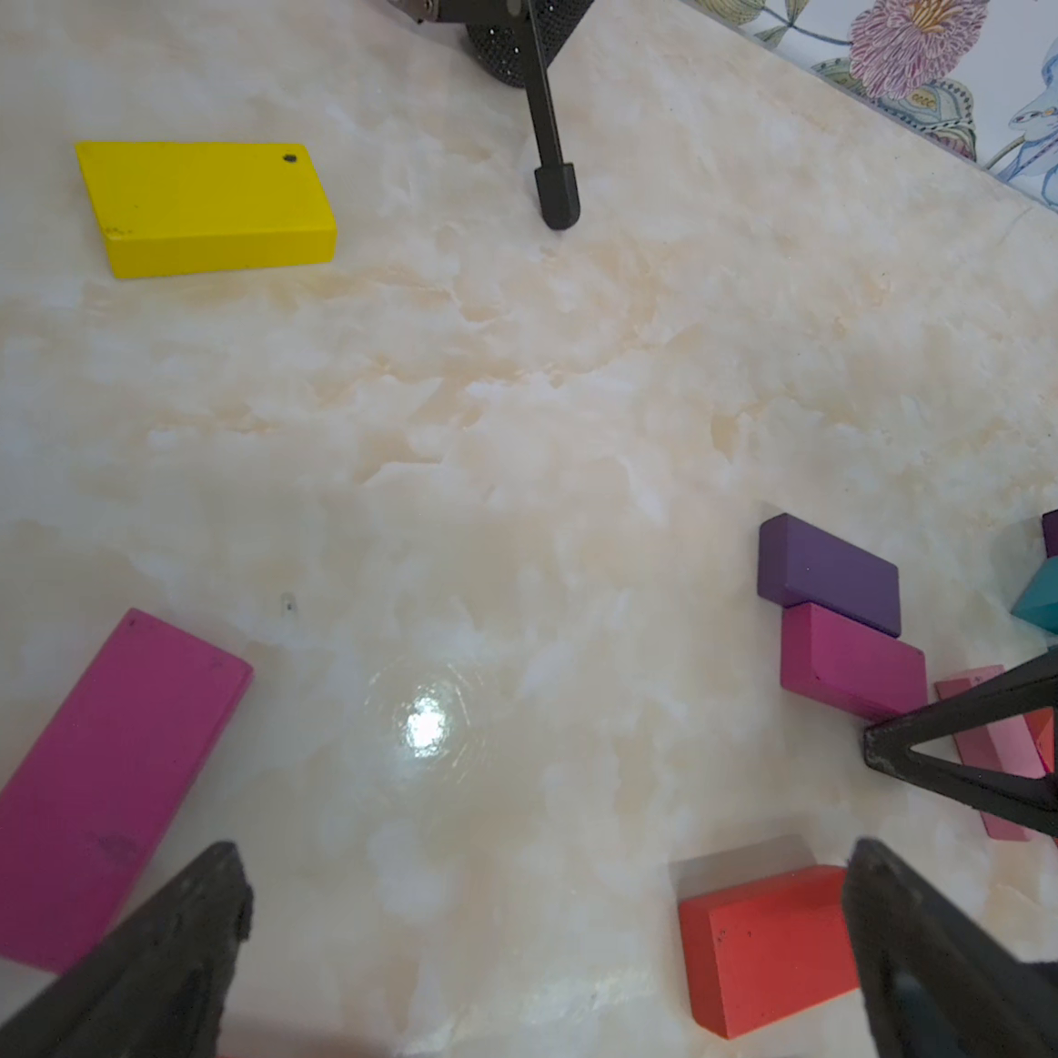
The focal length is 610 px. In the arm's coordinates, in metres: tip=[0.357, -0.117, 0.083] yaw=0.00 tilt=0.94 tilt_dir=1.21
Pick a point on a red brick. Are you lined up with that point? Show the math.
Red brick: at (760, 944)
Where the gripper would land, going straight down: (425, 846)
Error right in the picture ≈ 0.093 m
Error up in the picture ≈ -0.026 m
Picture right, in the arm's axes = (cos(yaw), sin(yaw)) = (cos(0.00), sin(0.00)) = (1.000, 0.000)
Picture up, in the arm's axes = (-sin(yaw), cos(yaw)) = (0.000, 1.000)
Move = error right × picture right + error up × picture up = 0.093 × (1.000, 0.000) + (-0.026) × (0.000, 1.000) = (0.093, -0.026) m
New position = tip + move = (0.357, -0.117) + (0.093, -0.026) = (0.450, -0.143) m
Distance to move = √(0.093² + (-0.026)²) = 0.097 m
Lined up (within 0.02 m)? 0.097 ≥ 0.02, so no
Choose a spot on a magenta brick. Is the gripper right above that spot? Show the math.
Magenta brick: at (85, 789)
Where the gripper would land, going straight down: (425, 846)
Error right in the picture ≈ -0.073 m
Error up in the picture ≈ 0.012 m
Picture right, in the arm's axes = (cos(yaw), sin(yaw)) = (cos(0.00), sin(0.00)) = (1.000, 0.000)
Picture up, in the arm's axes = (-sin(yaw), cos(yaw)) = (0.000, 1.000)
Move = error right × picture right + error up × picture up = -0.073 × (1.000, 0.000) + 0.012 × (0.000, 1.000) = (-0.073, 0.012) m
New position = tip + move = (0.357, -0.117) + (-0.073, 0.012) = (0.284, -0.105) m
Distance to move = √((-0.073)² + 0.012²) = 0.074 m
Lined up (within 0.02 m)? 0.074 ≥ 0.02, so no
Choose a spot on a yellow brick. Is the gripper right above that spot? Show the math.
Yellow brick: at (206, 206)
Where the gripper would land, going straight down: (425, 846)
Error right in the picture ≈ -0.077 m
Error up in the picture ≈ 0.151 m
Picture right, in the arm's axes = (cos(yaw), sin(yaw)) = (cos(0.00), sin(0.00)) = (1.000, 0.000)
Picture up, in the arm's axes = (-sin(yaw), cos(yaw)) = (0.000, 1.000)
Move = error right × picture right + error up × picture up = -0.077 × (1.000, 0.000) + 0.151 × (0.000, 1.000) = (-0.077, 0.151) m
New position = tip + move = (0.357, -0.117) + (-0.077, 0.151) = (0.280, 0.034) m
Distance to move = √((-0.077)² + 0.151²) = 0.169 m
Lined up (within 0.02 m)? 0.169 ≥ 0.02, so no
